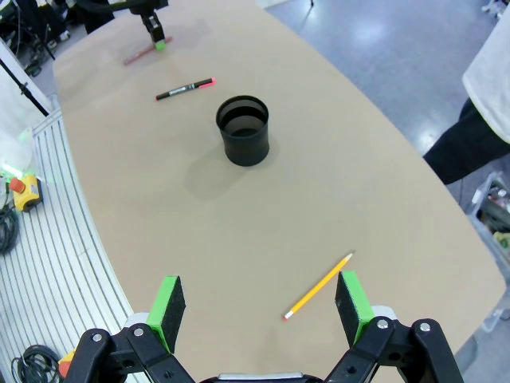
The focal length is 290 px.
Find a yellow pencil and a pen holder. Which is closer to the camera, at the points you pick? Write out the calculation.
Yellow pencil: pixel (323, 281), depth ≈ 43.5 cm
Pen holder: pixel (243, 115), depth ≈ 49.2 cm
Comparison: 43.5 < 49.2
Answer: yellow pencil
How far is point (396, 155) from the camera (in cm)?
50.9
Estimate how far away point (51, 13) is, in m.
1.85
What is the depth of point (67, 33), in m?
2.07
